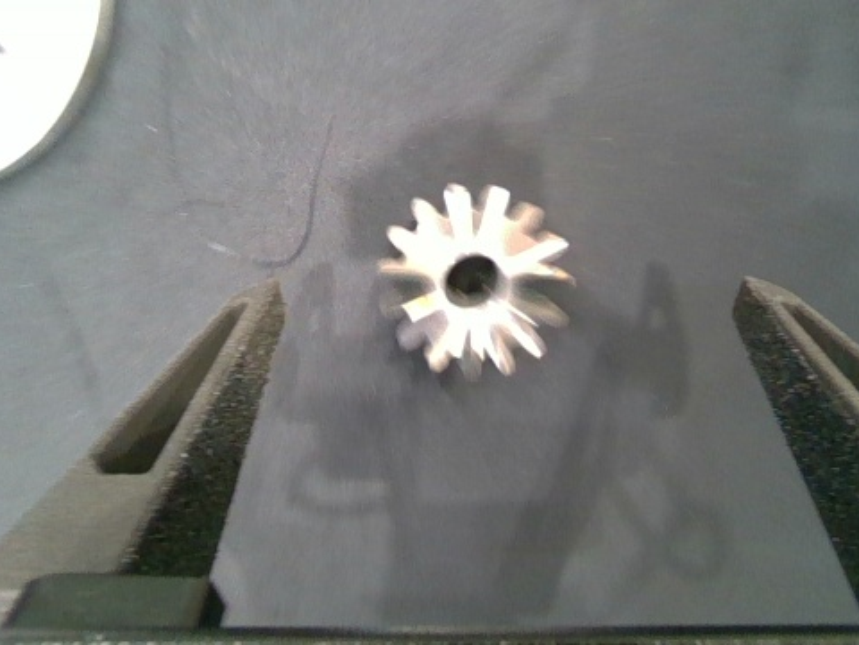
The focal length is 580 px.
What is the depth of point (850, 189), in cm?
17.4
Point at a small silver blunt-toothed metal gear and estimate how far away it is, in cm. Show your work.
Pixel: (476, 251)
Edges: (476, 206), (476, 377)
Size in the image = 377 - 206 = 171 px
Real size ~ 4.5 cm
Depth = focal length * real size / size in the image = 580 * 4.5 / 171 = 15.3 cm
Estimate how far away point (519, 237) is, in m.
0.147
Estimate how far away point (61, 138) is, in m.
0.171
